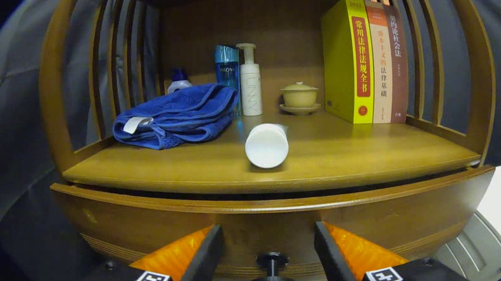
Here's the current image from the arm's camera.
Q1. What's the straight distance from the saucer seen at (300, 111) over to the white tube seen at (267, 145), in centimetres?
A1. 27.1 cm

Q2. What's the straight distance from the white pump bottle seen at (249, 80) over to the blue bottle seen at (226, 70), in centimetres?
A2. 5.9 cm

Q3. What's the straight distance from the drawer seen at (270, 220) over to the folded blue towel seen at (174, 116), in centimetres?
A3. 21.3 cm

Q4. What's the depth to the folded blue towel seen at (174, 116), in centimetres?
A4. 26.4 cm

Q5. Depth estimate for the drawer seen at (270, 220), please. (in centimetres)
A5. 13.4 cm

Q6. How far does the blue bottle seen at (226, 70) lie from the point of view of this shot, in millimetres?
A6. 416 mm

